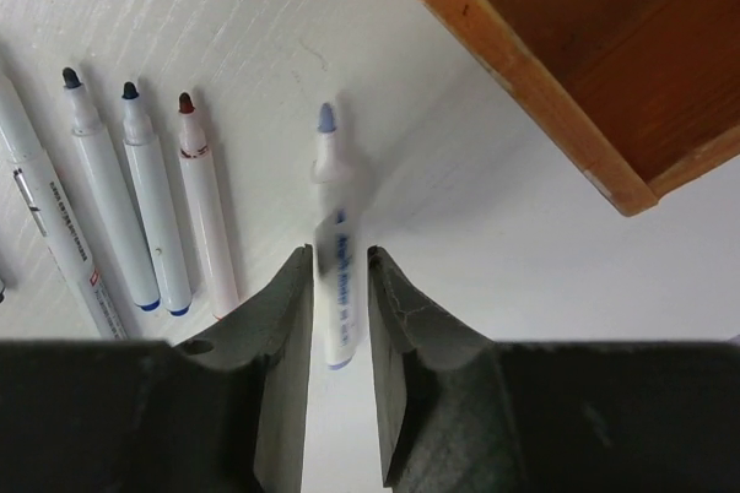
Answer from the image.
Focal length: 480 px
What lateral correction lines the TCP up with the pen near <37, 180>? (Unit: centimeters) 8.5cm to the left
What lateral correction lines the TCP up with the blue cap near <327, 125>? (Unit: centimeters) 0.4cm to the left
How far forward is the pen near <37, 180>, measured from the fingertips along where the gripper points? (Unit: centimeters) about 0.7cm
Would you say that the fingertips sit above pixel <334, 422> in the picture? yes
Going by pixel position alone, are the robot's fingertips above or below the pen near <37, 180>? below
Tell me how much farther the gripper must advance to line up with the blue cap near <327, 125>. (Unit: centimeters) about 1.6cm
